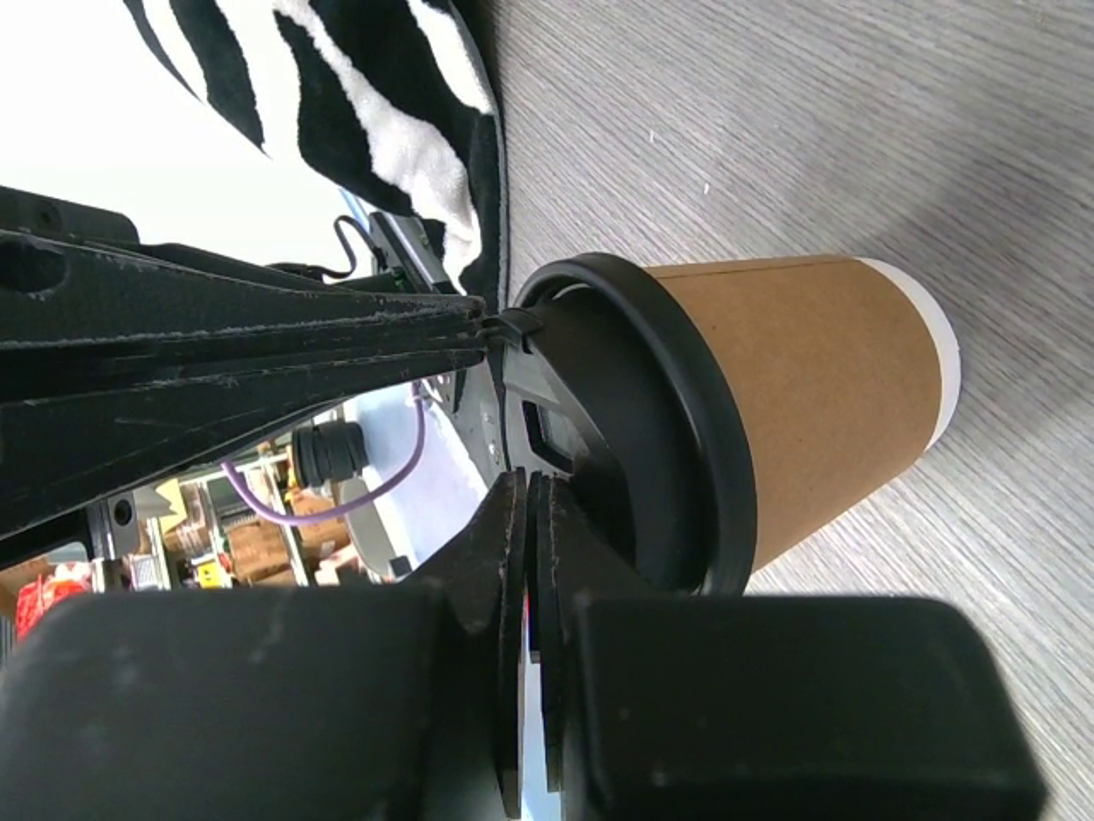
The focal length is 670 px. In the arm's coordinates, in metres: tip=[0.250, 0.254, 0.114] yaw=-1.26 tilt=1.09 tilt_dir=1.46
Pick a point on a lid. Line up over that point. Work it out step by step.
Lid: pixel (705, 425)
Spot straight below the gripper: (856, 386)
Gap right in the image ≈ 0.033 m (as if seen from straight overhead; perspective puts the point's pixel left of the landing spot)
Gap up in the image ≈ 0.029 m (as if seen from straight overhead; perspective puts the point's pixel below the landing spot)
Image right, in the arm's axes = (cos(yaw), sin(yaw)) = (cos(-1.26), sin(-1.26)) = (0.306, -0.952)
Image up, in the arm's axes = (-sin(yaw), cos(yaw)) = (0.952, 0.306)
Move = gap right × image right + gap up × image up = 0.033 × (0.306, -0.952) + 0.029 × (0.952, 0.306) = (0.038, -0.023) m
Goal = tip + move = (0.250, 0.254) + (0.038, -0.023) = (0.288, 0.231) m
Length of the move = √(0.038² + (-0.023)²) = 0.044 m
Lined up before moving (within 0.02 m)? 0.044 ≥ 0.02, so no
